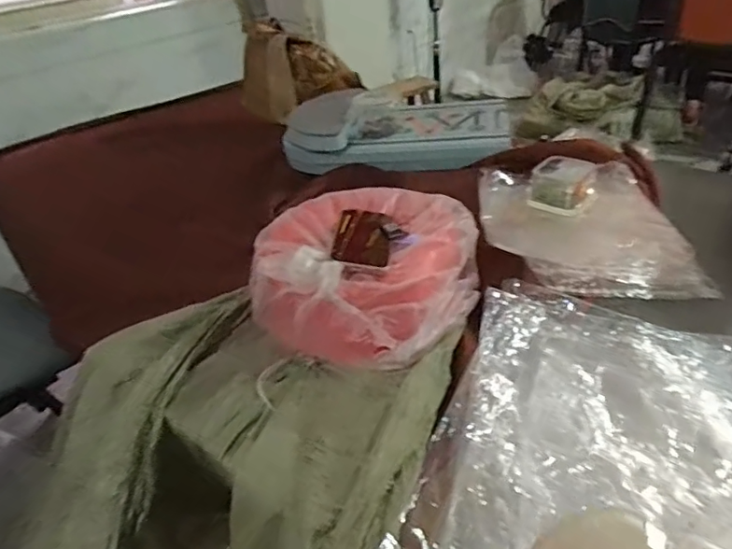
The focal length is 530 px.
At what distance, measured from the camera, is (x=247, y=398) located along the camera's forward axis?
0.653 m

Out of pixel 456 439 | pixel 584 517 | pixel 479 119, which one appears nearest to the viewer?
pixel 584 517

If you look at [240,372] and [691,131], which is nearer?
[240,372]

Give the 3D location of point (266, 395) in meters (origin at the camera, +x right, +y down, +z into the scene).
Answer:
(-0.122, 0.148, 0.652)

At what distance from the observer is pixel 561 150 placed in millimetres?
1040

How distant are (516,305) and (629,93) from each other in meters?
1.978

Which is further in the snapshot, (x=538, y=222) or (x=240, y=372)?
(x=538, y=222)

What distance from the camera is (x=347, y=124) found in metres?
1.123

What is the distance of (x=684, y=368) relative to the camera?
606 mm

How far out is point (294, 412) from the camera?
0.638 metres

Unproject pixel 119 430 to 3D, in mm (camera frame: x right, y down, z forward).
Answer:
(-311, 198, 674)

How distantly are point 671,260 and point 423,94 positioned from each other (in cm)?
158.1

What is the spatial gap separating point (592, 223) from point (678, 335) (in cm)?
30.9

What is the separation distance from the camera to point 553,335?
2.098 feet

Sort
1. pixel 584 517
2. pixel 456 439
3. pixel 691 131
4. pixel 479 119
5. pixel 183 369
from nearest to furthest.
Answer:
pixel 584 517 → pixel 456 439 → pixel 183 369 → pixel 479 119 → pixel 691 131

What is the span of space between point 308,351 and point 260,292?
97 millimetres

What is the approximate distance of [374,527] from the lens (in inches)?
19.95

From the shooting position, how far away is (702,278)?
741mm

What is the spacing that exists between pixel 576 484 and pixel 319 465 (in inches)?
10.19

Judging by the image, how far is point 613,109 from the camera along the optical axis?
223.7cm

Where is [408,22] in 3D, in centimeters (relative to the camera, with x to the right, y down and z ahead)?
(19.8, -117.4, 248.7)

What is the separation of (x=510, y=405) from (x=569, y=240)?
1.262 feet

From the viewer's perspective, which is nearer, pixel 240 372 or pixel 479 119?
pixel 240 372
